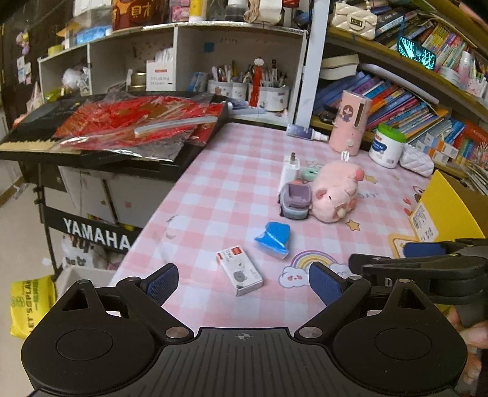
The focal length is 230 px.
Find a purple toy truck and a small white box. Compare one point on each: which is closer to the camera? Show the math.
Purple toy truck: at (295, 200), depth ~ 31.5 cm
Small white box: at (240, 271), depth ~ 24.2 cm
Compare the depths: 24.2 < 31.5
Answer: small white box
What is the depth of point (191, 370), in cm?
4.5
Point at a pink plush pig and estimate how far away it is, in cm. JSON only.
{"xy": [337, 191], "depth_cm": 31.6}
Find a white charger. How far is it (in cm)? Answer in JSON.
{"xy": [289, 169], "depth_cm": 35.9}
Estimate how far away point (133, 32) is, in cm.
54.7
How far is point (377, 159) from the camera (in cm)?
55.2
